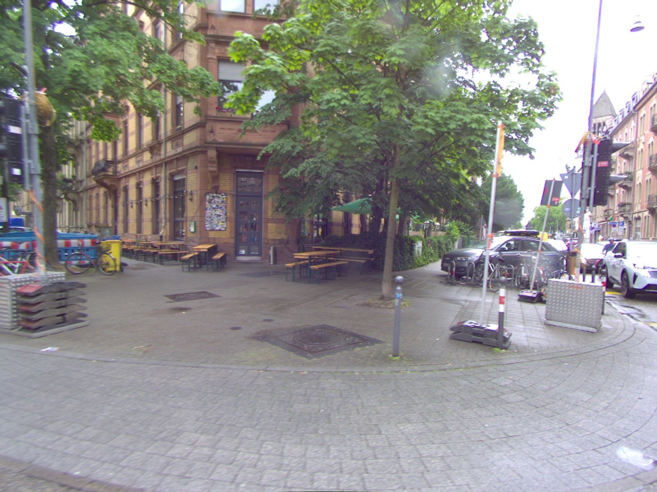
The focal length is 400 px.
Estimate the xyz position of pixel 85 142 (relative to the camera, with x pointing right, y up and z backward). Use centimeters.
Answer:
(-1905, 780, -3188)

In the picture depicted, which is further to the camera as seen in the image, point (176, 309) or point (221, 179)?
point (221, 179)

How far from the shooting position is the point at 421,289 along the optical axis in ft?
34.0

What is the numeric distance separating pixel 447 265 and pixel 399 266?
6.63 ft

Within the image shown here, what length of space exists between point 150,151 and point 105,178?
6.38 metres

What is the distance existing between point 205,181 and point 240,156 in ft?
5.55

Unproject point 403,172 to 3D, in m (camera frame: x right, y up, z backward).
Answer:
(1.45, 1.38, -7.90)

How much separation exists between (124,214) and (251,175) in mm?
12270

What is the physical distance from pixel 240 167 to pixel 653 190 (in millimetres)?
35204

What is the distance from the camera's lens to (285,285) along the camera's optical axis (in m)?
10.4

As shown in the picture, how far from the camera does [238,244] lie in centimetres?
1644

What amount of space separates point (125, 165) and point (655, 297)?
981 inches

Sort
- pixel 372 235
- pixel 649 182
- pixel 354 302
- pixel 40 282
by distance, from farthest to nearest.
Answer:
1. pixel 649 182
2. pixel 372 235
3. pixel 354 302
4. pixel 40 282

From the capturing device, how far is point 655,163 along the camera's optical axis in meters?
34.2

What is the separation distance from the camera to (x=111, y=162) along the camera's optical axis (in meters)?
26.3

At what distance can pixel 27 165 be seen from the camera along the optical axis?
5901mm

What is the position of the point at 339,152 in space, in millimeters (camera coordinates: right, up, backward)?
(187, 1527, -6882)

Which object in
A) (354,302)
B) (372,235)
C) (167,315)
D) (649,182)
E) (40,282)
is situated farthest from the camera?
(649,182)

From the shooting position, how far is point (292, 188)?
1427 centimetres

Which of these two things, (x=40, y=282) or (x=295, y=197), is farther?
(x=295, y=197)

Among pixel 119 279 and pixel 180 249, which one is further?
pixel 180 249

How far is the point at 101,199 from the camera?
28.3 meters

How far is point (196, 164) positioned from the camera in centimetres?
1585
